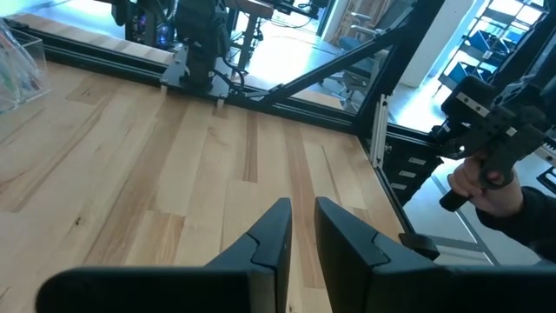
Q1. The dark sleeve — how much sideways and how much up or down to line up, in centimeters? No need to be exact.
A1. right 34 / down 17

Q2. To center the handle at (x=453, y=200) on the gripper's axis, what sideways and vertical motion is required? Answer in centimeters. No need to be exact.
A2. right 24 / down 14

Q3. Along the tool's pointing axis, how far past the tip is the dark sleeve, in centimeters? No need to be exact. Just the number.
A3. 24

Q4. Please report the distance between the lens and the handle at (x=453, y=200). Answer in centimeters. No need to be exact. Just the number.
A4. 40

